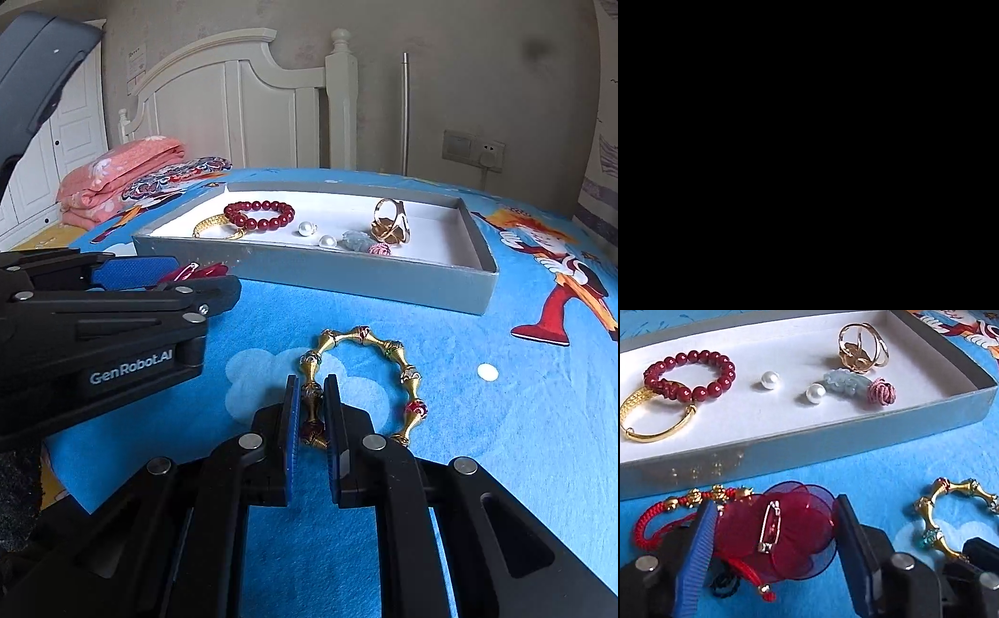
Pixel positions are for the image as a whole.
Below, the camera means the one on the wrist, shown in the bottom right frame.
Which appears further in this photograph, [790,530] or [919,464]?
[919,464]

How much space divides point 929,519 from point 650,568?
0.132m

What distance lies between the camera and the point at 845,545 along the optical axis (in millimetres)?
107

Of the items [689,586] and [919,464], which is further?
[919,464]

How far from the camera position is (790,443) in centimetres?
15.8

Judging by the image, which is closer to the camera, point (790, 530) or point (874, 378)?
point (790, 530)

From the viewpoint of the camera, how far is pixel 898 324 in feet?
0.929

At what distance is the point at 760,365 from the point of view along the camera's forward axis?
0.247 m

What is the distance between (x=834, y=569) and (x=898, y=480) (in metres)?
0.066

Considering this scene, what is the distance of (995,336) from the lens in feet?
1.039

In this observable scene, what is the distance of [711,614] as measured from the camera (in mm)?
122

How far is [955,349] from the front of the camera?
21.9 centimetres

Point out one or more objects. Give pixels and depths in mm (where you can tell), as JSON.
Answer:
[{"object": "safety pin", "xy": [776, 537], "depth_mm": 117}, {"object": "red cord bracelet", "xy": [662, 520]}, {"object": "gold ring", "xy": [861, 346]}, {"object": "grey tray", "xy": [776, 460], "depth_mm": 167}, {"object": "gold bangle", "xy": [655, 418]}, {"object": "red bead bracelet", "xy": [690, 376]}]

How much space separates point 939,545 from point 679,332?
0.896 ft

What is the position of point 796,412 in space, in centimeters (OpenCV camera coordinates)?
(-0.9, -3.5, 20.9)

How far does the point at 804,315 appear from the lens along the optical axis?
0.278 m

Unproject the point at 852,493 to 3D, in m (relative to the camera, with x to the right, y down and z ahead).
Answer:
(0.024, 0.017, 0.168)
